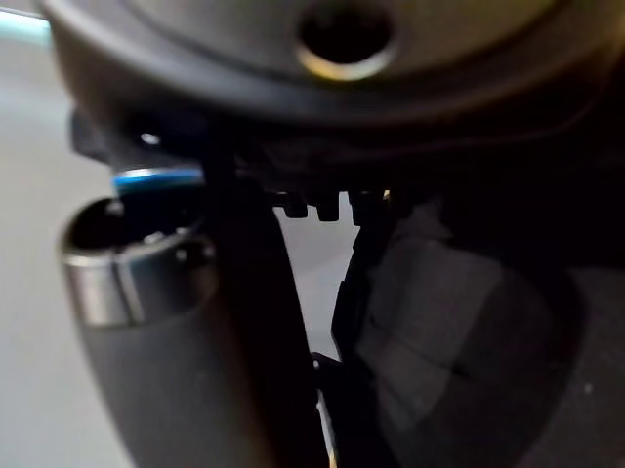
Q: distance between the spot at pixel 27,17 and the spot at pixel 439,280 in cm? 40.8 centimeters
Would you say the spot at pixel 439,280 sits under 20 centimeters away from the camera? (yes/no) yes
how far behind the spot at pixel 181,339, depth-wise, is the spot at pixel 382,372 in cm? 3.8 centimeters
